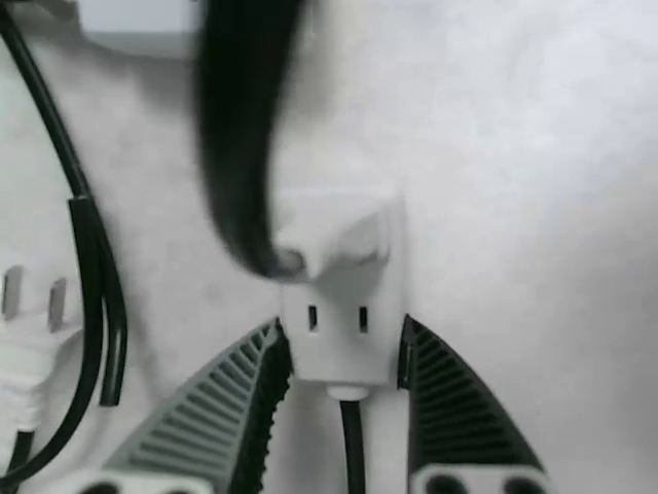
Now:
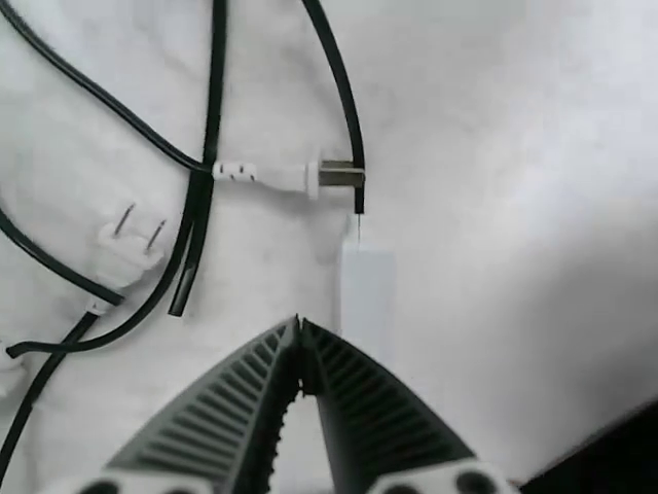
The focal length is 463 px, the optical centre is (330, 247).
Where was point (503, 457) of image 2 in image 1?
out of view
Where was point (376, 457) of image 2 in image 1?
on the gripper
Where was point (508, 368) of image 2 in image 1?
[635, 384]
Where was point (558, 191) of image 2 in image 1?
[607, 69]
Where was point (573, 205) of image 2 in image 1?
[640, 83]
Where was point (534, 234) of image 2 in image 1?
[593, 149]
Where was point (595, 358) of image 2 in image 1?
out of view
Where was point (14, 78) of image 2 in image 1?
out of view
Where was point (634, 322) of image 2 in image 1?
out of view
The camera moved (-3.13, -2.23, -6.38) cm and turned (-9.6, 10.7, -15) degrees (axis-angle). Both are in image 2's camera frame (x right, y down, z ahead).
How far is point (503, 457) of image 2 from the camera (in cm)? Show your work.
Same point in image 1: out of view, so can't triangulate
Estimated depth ≈ 22.5 cm
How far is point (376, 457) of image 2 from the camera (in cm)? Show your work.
Same point in image 1: it moves with the camera, so can't triangulate
Estimated depth ≈ 8.2 cm
